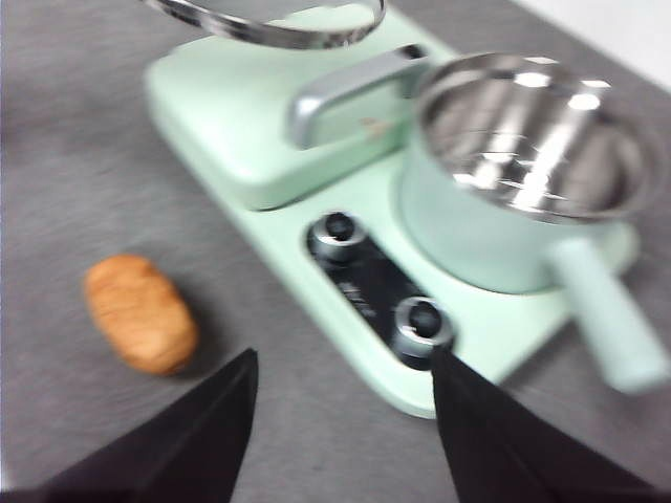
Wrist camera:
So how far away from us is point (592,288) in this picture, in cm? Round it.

~27 cm.

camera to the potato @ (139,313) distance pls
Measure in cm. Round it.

~31 cm.

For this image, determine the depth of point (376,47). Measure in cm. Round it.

~44 cm.

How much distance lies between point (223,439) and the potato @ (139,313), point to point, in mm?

~237 mm.

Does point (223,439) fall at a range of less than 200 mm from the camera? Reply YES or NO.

YES.

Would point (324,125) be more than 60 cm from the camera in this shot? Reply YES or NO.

NO.

